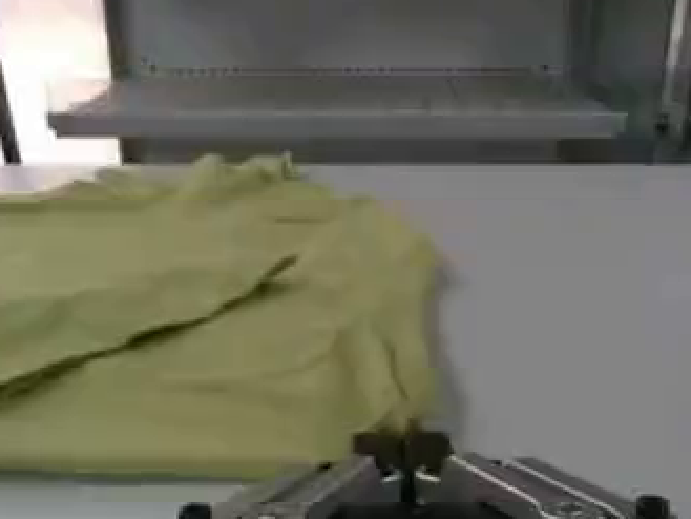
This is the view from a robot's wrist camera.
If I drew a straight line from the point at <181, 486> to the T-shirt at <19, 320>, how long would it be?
approx. 13.4 centimetres
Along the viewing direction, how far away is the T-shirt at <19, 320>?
approx. 30.9 centimetres
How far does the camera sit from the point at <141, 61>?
approx. 146.0 centimetres
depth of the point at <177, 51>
approx. 145.0 centimetres
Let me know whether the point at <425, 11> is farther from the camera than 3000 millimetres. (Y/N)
N
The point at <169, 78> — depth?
approx. 139.4 centimetres
